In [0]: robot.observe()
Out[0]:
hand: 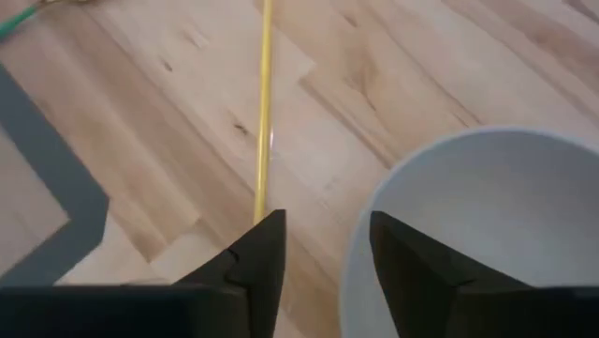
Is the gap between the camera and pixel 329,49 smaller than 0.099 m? no
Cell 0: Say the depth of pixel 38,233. approx. 0.203 m
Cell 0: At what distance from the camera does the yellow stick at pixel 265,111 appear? approx. 0.223 m
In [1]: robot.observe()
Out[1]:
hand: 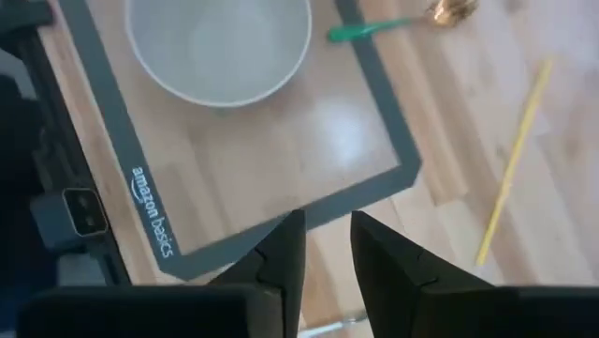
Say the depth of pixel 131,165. approx. 0.302 m
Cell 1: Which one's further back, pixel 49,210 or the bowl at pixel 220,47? the bowl at pixel 220,47
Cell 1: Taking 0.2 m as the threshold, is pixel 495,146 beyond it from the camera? yes
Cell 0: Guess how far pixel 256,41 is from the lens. approx. 0.238 m
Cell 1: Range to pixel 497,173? approx. 0.352 m
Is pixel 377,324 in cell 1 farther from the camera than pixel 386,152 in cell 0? no
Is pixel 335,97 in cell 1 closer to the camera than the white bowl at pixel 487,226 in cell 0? no
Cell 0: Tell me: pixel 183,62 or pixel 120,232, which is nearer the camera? pixel 120,232
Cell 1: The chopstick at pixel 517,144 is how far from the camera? approx. 0.357 m
